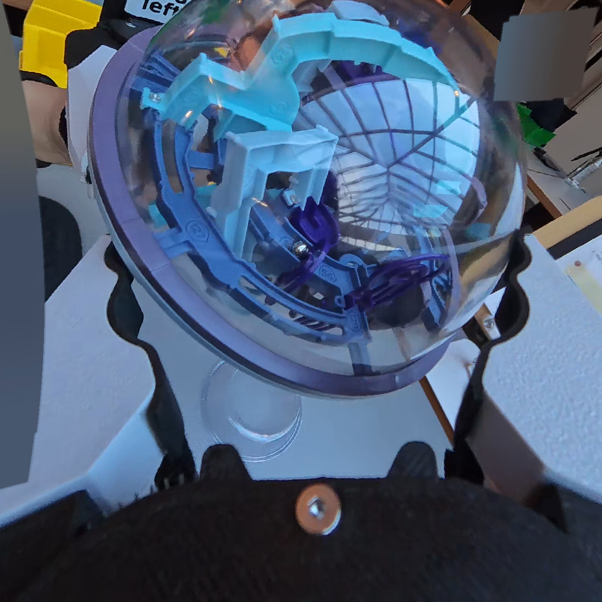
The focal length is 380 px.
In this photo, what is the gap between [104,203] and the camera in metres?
0.101

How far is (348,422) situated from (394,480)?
0.431 meters

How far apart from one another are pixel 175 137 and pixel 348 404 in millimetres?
428

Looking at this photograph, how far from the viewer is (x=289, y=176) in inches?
4.00

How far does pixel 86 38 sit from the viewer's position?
0.566 ft

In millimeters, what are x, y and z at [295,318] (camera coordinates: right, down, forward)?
(-1, 4, 108)

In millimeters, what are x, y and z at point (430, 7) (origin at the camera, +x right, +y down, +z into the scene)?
(42, -94, 107)

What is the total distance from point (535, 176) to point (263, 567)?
75.74 inches

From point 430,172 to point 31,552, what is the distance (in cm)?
11.1

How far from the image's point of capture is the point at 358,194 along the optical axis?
0.338ft

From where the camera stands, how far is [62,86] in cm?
49.4

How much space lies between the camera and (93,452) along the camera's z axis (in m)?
0.067

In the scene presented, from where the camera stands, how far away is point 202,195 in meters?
0.103

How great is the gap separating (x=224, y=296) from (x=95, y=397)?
0.039 m

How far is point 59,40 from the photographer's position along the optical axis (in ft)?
1.559

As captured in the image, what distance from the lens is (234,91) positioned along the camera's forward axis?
100 mm

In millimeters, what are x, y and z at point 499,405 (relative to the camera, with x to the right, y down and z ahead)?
(35, 18, 69)
